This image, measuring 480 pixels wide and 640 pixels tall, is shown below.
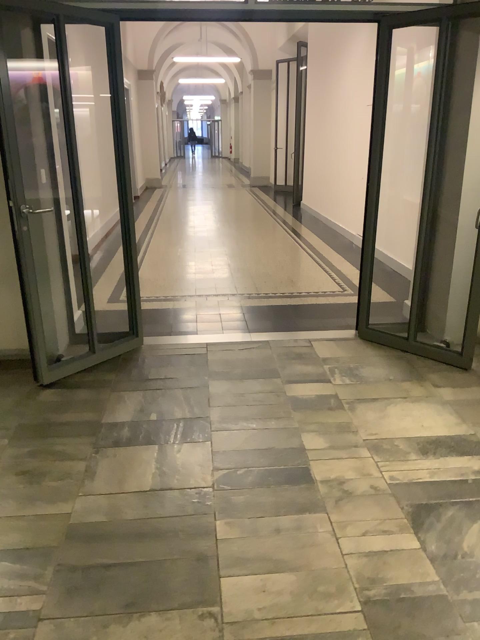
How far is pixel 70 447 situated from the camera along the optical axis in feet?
8.56

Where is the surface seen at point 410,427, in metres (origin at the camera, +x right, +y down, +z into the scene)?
(0.89, 0.60, 2.76)

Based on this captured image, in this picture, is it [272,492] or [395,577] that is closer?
[395,577]

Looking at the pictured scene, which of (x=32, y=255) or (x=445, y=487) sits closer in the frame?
(x=445, y=487)

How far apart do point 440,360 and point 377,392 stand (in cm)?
69

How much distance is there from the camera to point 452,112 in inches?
137

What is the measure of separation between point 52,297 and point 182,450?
152 cm

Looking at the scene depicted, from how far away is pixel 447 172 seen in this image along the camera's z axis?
142 inches

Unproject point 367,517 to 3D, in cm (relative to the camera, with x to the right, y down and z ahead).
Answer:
(51, 82, 212)

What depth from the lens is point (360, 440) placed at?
105 inches

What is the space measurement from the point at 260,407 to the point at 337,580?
1231mm

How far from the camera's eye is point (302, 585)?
71.2 inches

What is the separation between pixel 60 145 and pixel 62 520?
7.96 feet

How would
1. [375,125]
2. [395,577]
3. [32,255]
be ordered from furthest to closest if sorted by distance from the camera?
[375,125], [32,255], [395,577]

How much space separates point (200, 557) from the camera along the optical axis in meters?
1.93

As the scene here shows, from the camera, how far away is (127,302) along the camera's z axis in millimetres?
3645

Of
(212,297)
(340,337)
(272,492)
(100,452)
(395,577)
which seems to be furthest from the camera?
(212,297)

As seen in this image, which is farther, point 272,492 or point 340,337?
point 340,337

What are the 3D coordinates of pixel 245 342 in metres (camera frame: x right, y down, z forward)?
(0.04, 0.21, 3.85)

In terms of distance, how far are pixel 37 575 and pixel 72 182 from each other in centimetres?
257

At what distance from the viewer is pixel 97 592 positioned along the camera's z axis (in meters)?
1.79

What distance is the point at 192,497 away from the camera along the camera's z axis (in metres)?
2.26

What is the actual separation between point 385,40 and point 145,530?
3.09 metres
